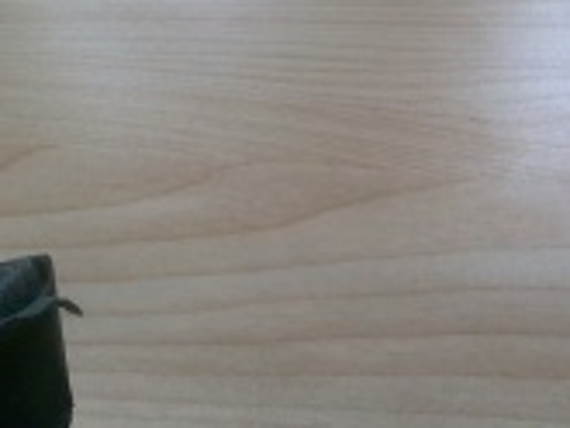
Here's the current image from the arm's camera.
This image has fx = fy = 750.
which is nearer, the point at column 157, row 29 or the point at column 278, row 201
the point at column 278, row 201
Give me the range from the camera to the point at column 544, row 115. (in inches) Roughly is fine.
around 7 inches
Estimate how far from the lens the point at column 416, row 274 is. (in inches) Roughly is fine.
around 6 inches
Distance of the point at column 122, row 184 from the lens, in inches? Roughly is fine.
around 7 inches
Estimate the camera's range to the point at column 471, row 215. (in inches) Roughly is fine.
around 6 inches
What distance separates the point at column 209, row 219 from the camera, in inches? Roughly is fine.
around 7 inches
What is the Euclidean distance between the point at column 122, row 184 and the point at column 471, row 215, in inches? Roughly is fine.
around 3 inches
